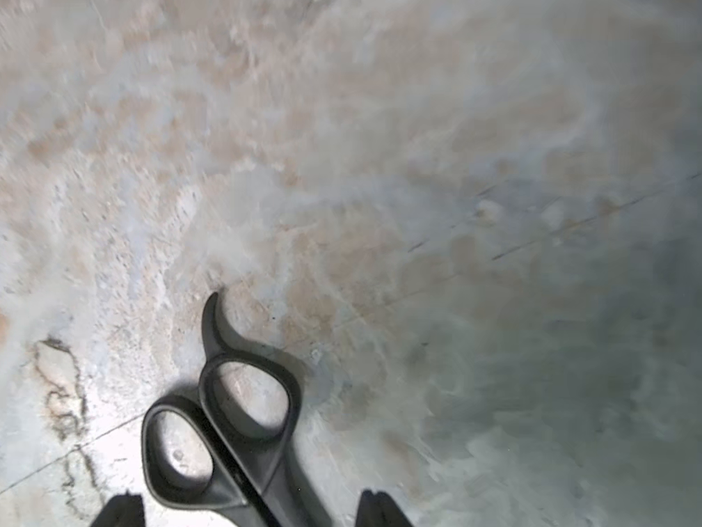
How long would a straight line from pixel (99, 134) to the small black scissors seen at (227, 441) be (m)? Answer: Around 0.09m, point to point.
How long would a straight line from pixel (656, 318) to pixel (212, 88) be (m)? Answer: Around 0.13m, point to point.
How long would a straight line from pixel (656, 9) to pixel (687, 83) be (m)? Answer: Around 0.02m, point to point.
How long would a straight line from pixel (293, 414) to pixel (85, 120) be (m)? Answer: Around 0.10m, point to point.
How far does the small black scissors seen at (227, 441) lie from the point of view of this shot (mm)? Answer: Around 135mm.
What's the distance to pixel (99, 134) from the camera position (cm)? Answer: Pixel (99, 134) sits about 13cm away.
